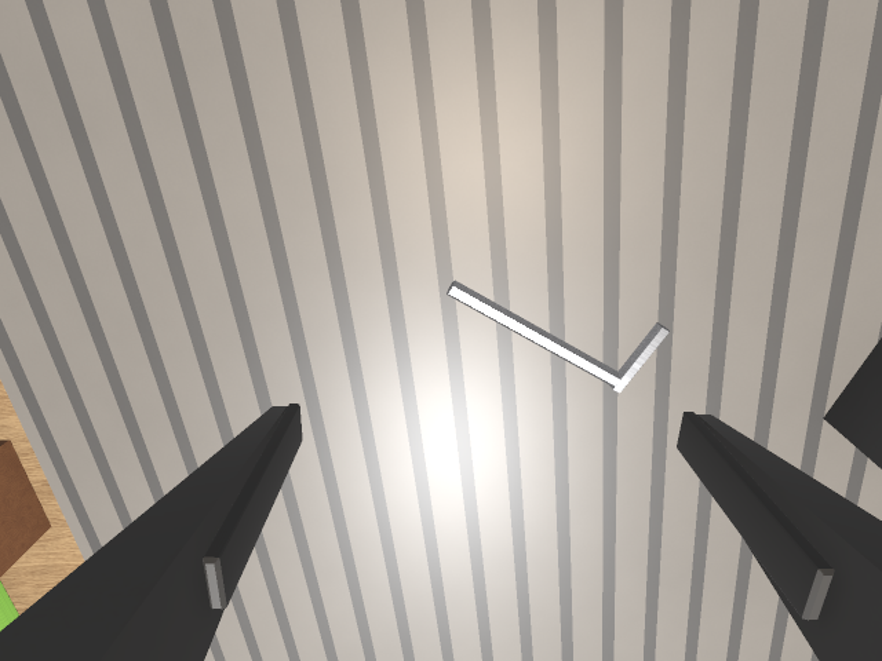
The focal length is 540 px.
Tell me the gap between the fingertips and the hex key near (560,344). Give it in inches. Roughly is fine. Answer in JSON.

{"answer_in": 5}

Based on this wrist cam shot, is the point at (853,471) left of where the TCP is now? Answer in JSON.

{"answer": false}

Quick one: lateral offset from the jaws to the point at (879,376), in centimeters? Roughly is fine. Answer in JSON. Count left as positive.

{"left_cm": -16}

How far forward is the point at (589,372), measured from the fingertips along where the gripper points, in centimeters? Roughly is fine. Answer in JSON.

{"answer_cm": 11}

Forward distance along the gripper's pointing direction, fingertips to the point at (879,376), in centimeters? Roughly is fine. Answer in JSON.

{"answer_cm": 10}

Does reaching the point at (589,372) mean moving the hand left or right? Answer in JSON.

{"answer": "right"}

